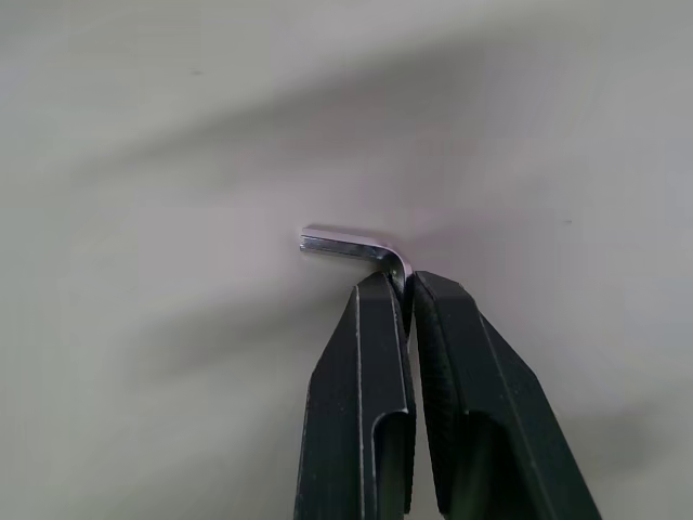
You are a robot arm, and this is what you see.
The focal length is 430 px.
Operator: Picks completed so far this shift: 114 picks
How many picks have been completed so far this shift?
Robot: 114 picks
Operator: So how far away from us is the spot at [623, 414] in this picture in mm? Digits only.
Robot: 95
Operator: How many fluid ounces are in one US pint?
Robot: 16 US fluid ounces
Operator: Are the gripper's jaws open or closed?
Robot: Nearly fully closed
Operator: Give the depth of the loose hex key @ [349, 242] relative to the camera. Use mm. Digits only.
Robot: 102
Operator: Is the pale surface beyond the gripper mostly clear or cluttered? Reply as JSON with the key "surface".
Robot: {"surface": "clear"}
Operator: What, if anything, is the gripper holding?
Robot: It is holding a small, bent silver metal rod that looks like a hex key.
